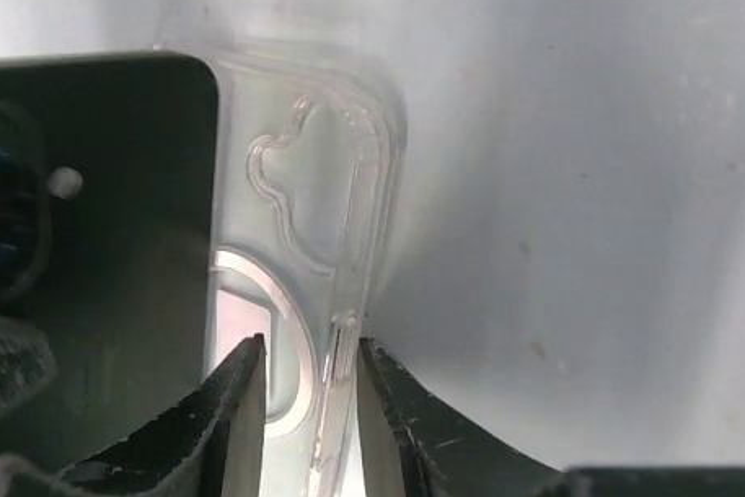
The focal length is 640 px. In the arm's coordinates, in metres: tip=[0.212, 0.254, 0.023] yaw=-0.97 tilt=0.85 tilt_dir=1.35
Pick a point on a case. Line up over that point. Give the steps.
Case: pixel (307, 147)
Going straight down, the gripper lands at: (330, 343)
Gap right in the image ≈ -0.006 m
Gap up in the image ≈ 0.046 m
Image right, in the arm's axes = (cos(yaw), sin(yaw)) = (cos(-0.97), sin(-0.97)) = (0.565, -0.825)
Image up, in the arm's axes = (-sin(yaw), cos(yaw)) = (0.825, 0.565)
Move = gap right × image right + gap up × image up = -0.006 × (0.565, -0.825) + 0.046 × (0.825, 0.565) = (0.035, 0.031) m
Goal = tip + move = (0.212, 0.254) + (0.035, 0.031) = (0.247, 0.285) m
Length of the move = √(0.035² + 0.031²) = 0.047 m
Lined up before the move (within 0.02 m)? 0.047 ≥ 0.02, so no
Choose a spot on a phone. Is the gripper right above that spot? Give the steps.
Phone: pixel (51, 183)
Going straight down, the gripper lands at: (330, 343)
Gap right in the image ≈ -0.027 m
Gap up in the image ≈ 0.043 m
Image right, in the arm's axes = (cos(yaw), sin(yaw)) = (cos(-0.97), sin(-0.97)) = (0.565, -0.825)
Image up, in the arm's axes = (-sin(yaw), cos(yaw)) = (0.825, 0.565)
Move = gap right × image right + gap up × image up = -0.027 × (0.565, -0.825) + 0.043 × (0.825, 0.565) = (0.020, 0.047) m
Goal = tip + move = (0.212, 0.254) + (0.020, 0.047) = (0.232, 0.301) m
Length of the move = √(0.020² + 0.047²) = 0.051 m
Lined up (within 0.02 m)? 0.051 ≥ 0.02, so no
